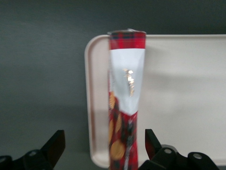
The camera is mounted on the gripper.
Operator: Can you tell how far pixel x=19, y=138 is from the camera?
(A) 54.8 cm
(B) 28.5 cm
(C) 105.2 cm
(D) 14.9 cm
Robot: B
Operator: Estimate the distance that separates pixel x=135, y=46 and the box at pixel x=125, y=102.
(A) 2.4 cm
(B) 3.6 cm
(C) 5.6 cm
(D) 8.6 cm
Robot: C
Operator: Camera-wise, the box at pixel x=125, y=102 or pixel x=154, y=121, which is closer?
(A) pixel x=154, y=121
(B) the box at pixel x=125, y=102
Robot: B
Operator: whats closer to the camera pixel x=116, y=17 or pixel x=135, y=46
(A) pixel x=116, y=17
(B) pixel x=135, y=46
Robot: B
